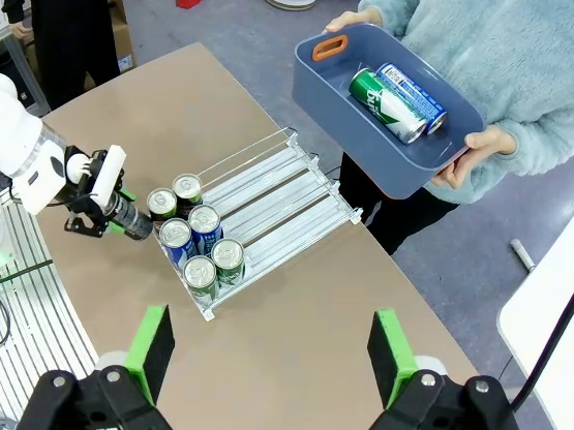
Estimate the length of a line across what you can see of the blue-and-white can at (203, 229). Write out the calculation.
True size ≈ 4.7 cm
Opposite edges: (192, 233), (220, 225)
Size in the image = √((220 − 192)² + (233 − 225)²) = 29 px
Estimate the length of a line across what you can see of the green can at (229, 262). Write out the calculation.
True size ≈ 4.8 cm
Opposite edges: (213, 262), (244, 262)
Size in the image = 244 − 213 = 31 px
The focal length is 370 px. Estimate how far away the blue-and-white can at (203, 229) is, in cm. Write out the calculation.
Depth = focal length × true size / size in the image = 370 × 4.7 / 29 = 60.0 cm
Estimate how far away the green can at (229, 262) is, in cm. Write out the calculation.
Depth = focal length × true size / size in the image = 370 × 4.8 / 31 = 57.3 cm
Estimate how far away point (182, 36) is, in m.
2.22
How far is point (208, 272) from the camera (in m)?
0.56
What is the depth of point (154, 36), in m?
2.21
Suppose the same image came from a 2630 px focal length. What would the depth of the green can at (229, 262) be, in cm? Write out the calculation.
Depth = focal length × true size / size in the image = 2630 × 4.8 / 31 = 407.2 cm
